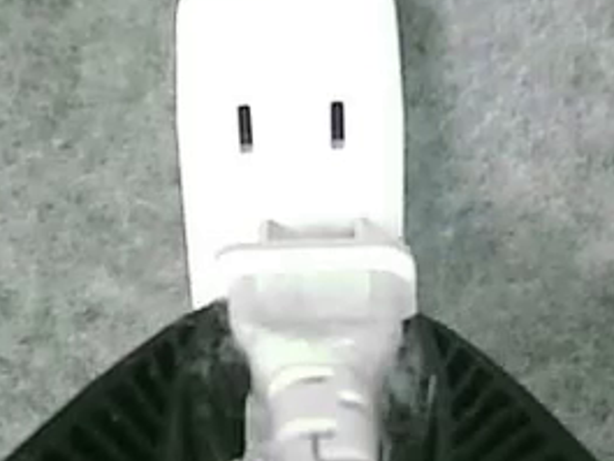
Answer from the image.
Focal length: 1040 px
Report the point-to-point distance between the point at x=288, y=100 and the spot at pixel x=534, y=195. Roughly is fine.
5 centimeters
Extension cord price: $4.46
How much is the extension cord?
The extension cord costs $4.46.
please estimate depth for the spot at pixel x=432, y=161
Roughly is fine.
15 centimeters
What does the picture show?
A gripper holds a white plug near a white power strip with two slots in view.
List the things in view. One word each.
Plug, outlet, gripper, surface
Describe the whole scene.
A white power strip or outlet with two narrow dark slots lies on a mottled grey-green surface. In front of it, a white electrical plug is held between the dark, ribbed fingers of a gripper.
